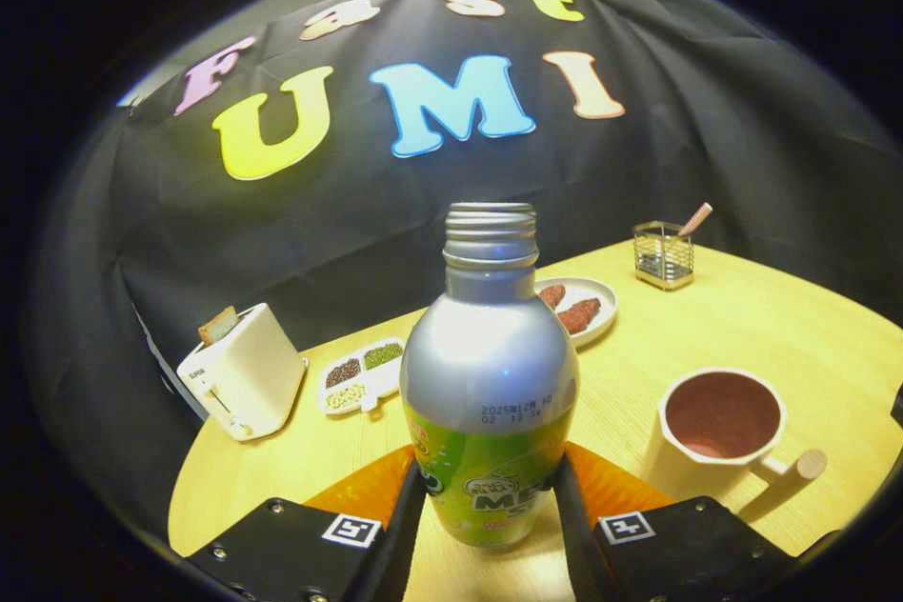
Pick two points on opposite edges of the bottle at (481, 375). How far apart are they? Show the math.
Real size ≈ 5.6 cm
Opposite edges: (399, 375), (578, 375)
Apparent size = 578 − 399 = 179 px
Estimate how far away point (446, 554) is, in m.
0.181
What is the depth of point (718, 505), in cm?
6.1
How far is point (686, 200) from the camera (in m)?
0.790
